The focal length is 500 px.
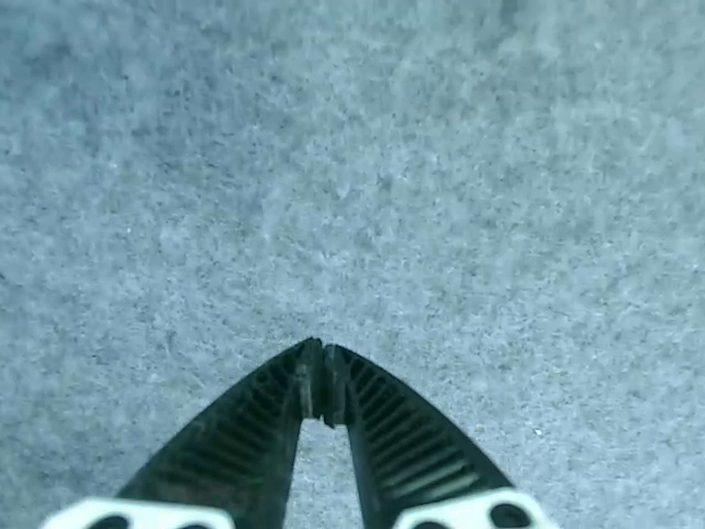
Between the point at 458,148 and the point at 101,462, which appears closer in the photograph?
the point at 458,148

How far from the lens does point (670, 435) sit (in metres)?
0.191

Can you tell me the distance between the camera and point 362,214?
0.532 feet

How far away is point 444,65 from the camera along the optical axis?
0.149 meters

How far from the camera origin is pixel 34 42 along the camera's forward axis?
0.476ft

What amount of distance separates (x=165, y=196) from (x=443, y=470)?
0.121 metres

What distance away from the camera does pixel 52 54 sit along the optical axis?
146 mm

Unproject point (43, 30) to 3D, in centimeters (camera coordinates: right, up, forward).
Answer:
(-9.5, 6.8, 14.4)

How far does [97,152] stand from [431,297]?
4.59 inches

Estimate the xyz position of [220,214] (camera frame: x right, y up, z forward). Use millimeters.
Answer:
(-48, 16, 162)

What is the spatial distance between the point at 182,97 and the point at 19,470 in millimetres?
157

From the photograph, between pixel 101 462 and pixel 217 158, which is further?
pixel 101 462

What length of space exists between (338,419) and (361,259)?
0.066m

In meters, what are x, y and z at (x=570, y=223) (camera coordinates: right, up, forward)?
(0.067, 0.014, 0.165)

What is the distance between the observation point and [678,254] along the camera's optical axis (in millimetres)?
169

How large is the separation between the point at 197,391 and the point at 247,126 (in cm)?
9.7

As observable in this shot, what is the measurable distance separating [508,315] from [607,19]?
9.7 cm

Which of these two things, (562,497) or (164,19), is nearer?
(164,19)

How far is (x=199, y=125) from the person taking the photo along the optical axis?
6.02 inches

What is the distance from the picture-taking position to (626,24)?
0.481 feet

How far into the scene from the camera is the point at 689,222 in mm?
166
